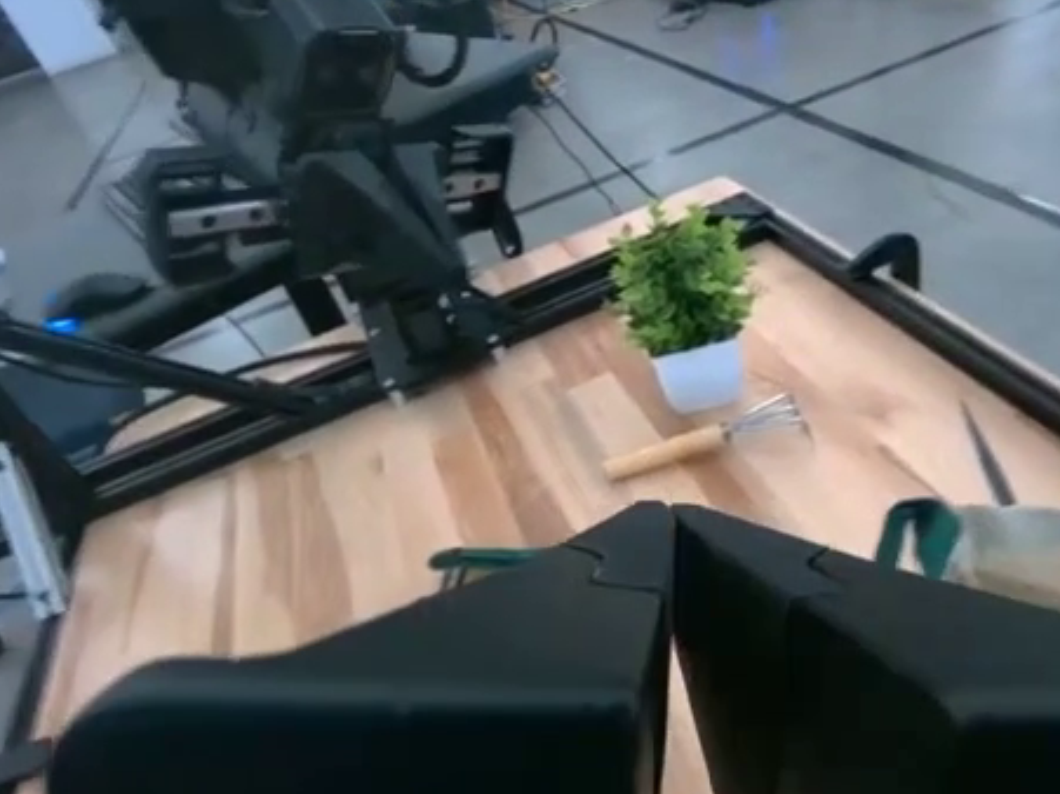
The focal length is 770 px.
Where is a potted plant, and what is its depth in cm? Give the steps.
Location: (682, 264)
Edges: (622, 314), (752, 297)
Size in the image = sqrt((752 - 622)^2 + (314 - 297)^2) = 131 px
Actual size ≈ 9.6 cm
Depth = focal length * actual size / size in the image = 770 * 9.6 / 131 = 56.4 cm
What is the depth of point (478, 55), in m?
1.14
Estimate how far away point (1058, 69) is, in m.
3.04
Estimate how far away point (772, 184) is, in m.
2.81
